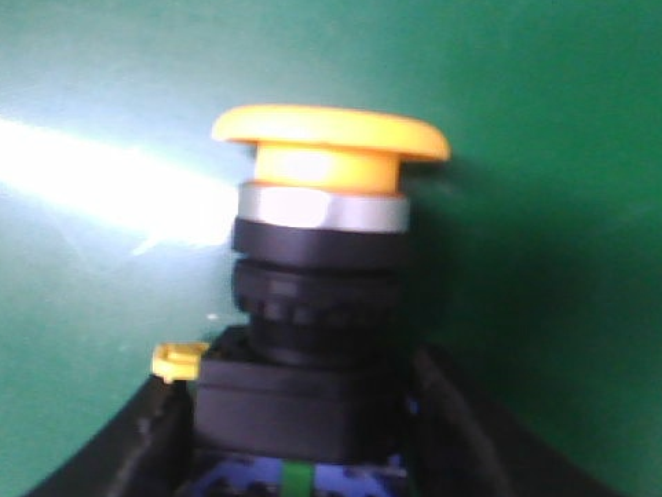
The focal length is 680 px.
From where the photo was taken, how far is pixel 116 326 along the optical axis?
132mm

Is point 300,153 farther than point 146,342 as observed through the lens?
No

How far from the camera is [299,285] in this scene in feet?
0.308

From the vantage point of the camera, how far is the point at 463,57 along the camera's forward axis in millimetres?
131

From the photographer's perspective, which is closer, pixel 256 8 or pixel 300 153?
pixel 300 153

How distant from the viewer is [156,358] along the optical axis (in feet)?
0.341

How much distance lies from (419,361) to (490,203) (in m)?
0.037

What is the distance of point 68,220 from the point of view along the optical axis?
5.18 inches

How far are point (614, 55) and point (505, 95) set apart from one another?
0.070 ft

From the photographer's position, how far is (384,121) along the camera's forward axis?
0.095 meters

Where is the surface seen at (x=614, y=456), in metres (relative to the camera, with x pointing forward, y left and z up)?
(0.132, -0.053, -0.039)

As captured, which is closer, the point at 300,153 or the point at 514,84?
the point at 300,153

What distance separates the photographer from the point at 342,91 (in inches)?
5.16

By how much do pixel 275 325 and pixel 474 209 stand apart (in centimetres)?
5.3

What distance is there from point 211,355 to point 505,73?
0.078m

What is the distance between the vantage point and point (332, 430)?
93 mm

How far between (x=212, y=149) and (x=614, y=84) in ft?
0.254

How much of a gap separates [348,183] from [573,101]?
58 mm

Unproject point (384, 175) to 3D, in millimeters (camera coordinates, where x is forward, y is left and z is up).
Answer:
(101, -8, 11)

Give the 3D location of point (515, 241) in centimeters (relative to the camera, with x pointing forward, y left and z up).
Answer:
(13.2, -3.5, 0.1)

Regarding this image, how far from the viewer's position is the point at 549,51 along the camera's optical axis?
0.131 meters
